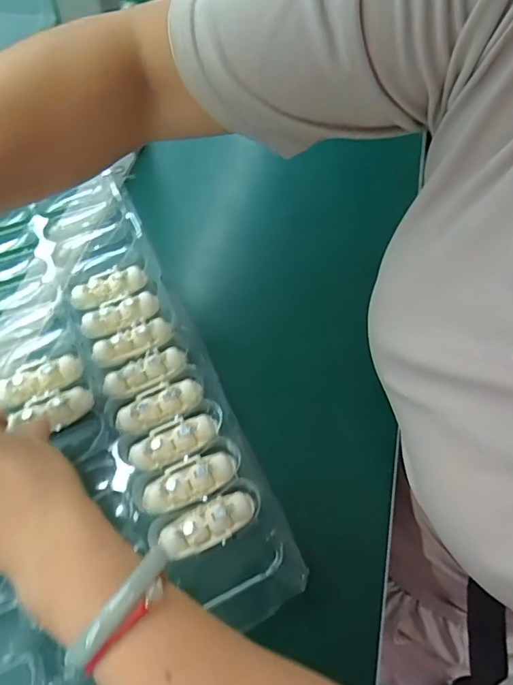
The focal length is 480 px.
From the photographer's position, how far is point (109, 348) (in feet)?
1.245

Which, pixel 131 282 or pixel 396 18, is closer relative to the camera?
pixel 396 18

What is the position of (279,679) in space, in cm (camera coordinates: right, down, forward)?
(1.0, 14.6, 20.8)

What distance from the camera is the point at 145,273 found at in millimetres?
425

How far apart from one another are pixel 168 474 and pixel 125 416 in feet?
0.178

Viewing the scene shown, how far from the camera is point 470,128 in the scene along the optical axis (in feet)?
0.742

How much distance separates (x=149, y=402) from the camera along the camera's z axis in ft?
1.168

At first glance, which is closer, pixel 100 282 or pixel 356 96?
pixel 356 96

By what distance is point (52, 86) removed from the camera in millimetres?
224

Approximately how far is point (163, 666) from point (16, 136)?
0.244m

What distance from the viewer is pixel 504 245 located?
0.716 ft

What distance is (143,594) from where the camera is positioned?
21.0cm

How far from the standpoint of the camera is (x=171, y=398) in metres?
0.354

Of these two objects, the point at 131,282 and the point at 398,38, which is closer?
the point at 398,38

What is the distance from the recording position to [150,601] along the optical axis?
20.9cm

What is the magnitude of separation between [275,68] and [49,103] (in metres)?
0.109

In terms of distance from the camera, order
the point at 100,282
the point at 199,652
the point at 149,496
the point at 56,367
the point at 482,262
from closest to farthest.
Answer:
1. the point at 199,652
2. the point at 482,262
3. the point at 149,496
4. the point at 56,367
5. the point at 100,282

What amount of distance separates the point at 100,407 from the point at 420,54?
297 mm

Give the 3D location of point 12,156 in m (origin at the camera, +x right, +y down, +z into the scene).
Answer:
(-0.117, -0.089, 0.229)

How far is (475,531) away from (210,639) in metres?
0.138

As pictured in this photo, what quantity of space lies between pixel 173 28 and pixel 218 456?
25.4cm

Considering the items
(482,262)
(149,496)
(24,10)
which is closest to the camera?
(482,262)

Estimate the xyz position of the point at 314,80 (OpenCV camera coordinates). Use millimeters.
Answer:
(28, -128, 234)
